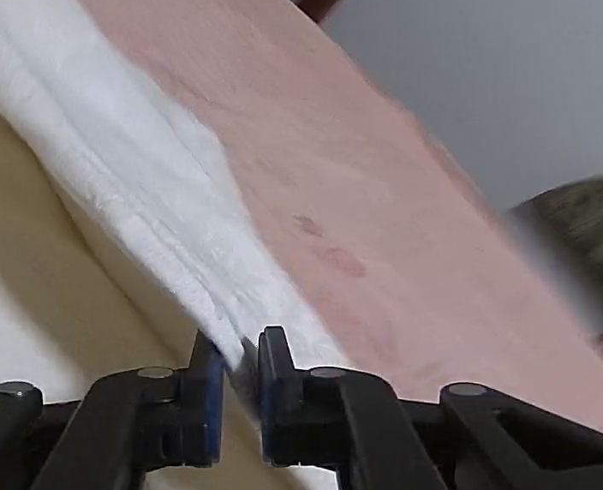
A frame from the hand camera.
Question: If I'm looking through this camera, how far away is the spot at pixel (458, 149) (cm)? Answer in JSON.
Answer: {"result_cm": 151.1}

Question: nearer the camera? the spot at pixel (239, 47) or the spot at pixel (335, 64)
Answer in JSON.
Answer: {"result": "spot at pixel (239, 47)"}

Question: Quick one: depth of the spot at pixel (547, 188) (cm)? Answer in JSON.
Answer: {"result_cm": 139.8}

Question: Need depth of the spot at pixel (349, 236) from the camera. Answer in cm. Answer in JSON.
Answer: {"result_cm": 42.1}

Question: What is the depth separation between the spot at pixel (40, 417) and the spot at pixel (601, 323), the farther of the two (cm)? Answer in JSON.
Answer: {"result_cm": 124.4}

